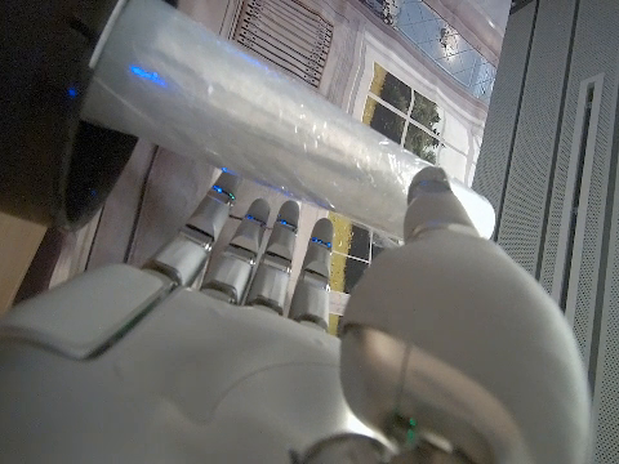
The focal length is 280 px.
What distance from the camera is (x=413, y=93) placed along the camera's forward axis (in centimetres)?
72.6

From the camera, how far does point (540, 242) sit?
1280mm

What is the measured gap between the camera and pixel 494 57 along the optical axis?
2.928 feet

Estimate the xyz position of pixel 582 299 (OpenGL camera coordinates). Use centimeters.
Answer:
(103.0, -23.8, -109.7)

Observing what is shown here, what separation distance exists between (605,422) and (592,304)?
358mm

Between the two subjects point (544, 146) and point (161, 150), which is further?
point (544, 146)

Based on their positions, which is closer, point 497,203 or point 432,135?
point 432,135

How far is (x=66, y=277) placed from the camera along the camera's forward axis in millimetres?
409

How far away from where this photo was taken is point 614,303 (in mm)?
1023

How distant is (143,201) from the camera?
448 mm

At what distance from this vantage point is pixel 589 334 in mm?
1044

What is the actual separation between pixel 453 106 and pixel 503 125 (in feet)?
3.69

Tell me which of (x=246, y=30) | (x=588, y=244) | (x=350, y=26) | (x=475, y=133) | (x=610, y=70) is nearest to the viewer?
(x=246, y=30)

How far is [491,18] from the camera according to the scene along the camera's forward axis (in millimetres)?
893

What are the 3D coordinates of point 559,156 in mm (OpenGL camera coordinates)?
(1150, 320, -1352)

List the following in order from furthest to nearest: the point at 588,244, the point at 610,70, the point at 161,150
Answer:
the point at 610,70 > the point at 588,244 > the point at 161,150

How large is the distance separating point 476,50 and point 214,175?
844 millimetres

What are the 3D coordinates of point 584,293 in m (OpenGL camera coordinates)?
(1.039, -0.215, -1.097)

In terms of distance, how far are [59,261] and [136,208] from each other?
121 mm

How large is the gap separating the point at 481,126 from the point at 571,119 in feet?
2.95

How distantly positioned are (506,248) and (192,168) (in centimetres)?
146.8

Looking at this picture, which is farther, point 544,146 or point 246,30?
point 544,146

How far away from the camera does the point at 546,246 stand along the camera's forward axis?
1259 mm
